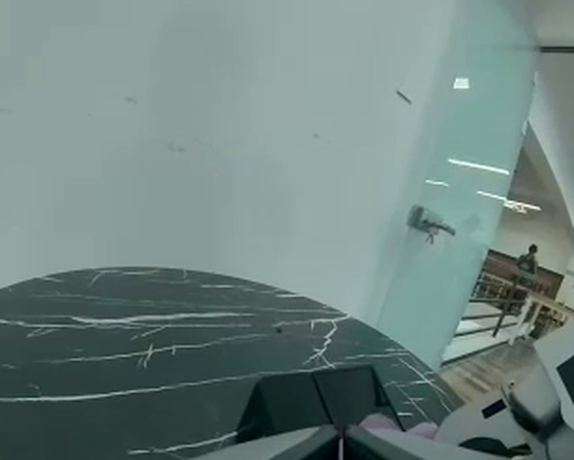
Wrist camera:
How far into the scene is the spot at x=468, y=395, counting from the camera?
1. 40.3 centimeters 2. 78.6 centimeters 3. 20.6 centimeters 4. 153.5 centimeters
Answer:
4.
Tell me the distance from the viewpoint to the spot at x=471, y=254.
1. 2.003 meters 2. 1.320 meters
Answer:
2.
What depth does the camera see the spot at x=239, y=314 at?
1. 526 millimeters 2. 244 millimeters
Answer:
1.
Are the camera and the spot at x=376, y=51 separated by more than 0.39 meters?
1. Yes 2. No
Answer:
1.
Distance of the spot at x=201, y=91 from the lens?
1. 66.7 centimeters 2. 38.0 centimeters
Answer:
1.
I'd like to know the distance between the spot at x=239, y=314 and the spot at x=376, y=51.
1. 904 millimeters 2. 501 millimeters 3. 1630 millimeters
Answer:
1.
